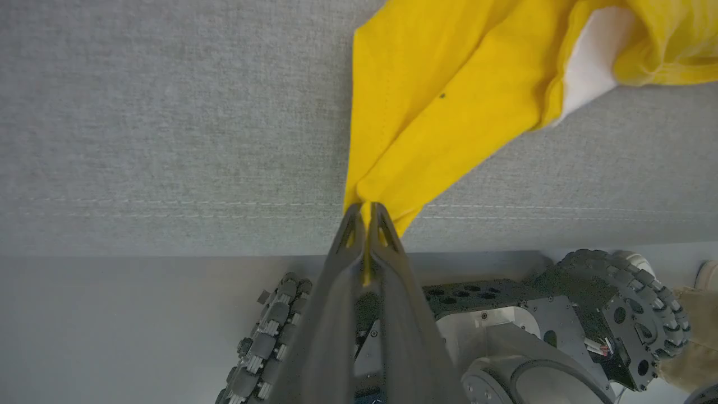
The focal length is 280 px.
| the spot at <60, 58> depth estimate (metres) | 0.097 |
| the spot at <165, 109> z distance from camera (metres) | 0.112 |
| closer: the spot at <193, 168> or the spot at <515, 142> | spot at <193, 168> |
| the spot at <60, 58> distance from the spot at <145, 110> (metres) | 0.034 |
| distance camera to the spot at <284, 42> (metres) | 0.109 |
| the spot at <145, 110> camera range (metres) | 0.110 |
